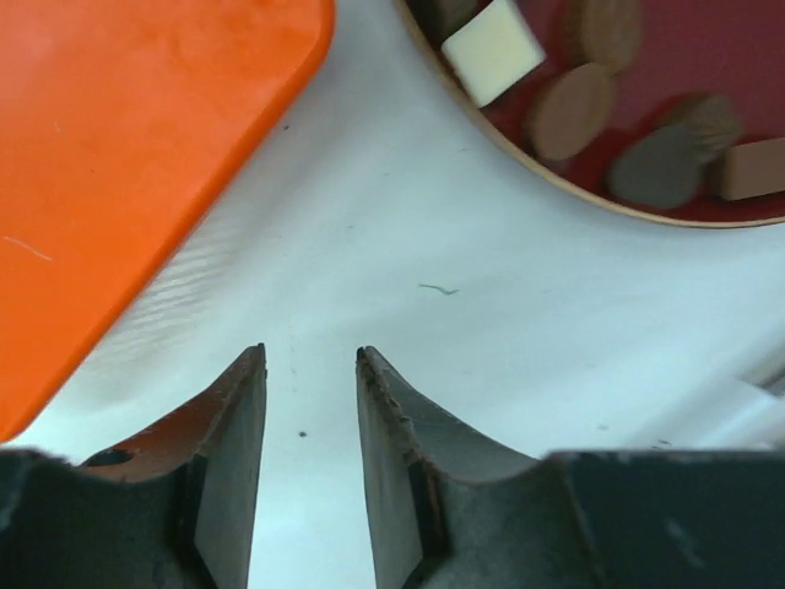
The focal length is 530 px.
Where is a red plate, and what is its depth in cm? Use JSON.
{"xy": [748, 49], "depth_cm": 20.8}
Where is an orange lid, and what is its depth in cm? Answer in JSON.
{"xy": [30, 131], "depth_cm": 13.9}
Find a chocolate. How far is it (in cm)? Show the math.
Location: (770, 166)
Edges: (767, 140), (776, 192)
Size in pixels = √((776 - 767)² + (192 - 140)²) = 53 px
Actual size ≈ 2.1 cm
Depth = focal length · actual size / size in pixels = 530 · 2.1 / 53 = 21.0 cm
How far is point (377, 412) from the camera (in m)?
0.107
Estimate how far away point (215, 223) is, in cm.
21.3
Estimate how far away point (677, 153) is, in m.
0.199
